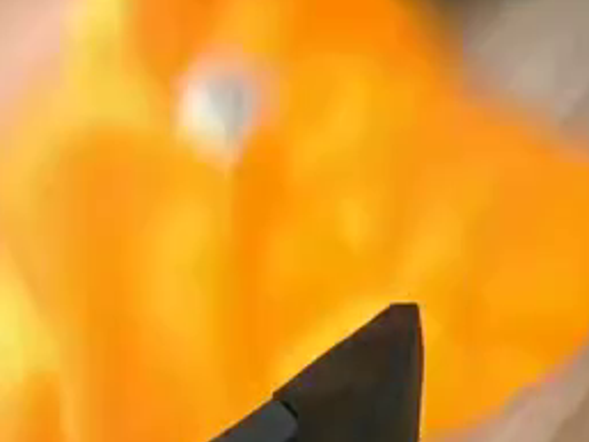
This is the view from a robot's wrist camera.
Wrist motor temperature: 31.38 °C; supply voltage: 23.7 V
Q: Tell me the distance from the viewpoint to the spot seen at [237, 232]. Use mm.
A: 245 mm.
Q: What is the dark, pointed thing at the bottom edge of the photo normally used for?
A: gripping objects
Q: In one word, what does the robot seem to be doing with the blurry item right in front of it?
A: grasping
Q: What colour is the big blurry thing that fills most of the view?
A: bright orange
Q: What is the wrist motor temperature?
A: The wrist motor temperature is 31.38 °C.
